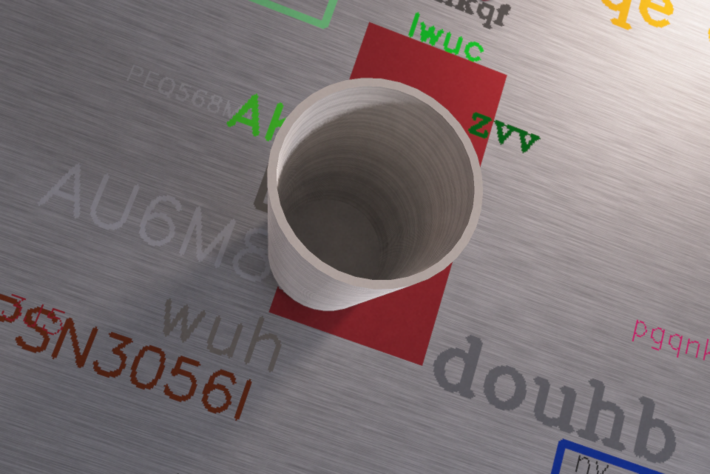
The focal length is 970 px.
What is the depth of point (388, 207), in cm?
40.3
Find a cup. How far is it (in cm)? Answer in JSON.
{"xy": [368, 193], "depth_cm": 40.8}
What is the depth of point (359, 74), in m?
0.446
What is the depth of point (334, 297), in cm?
35.6
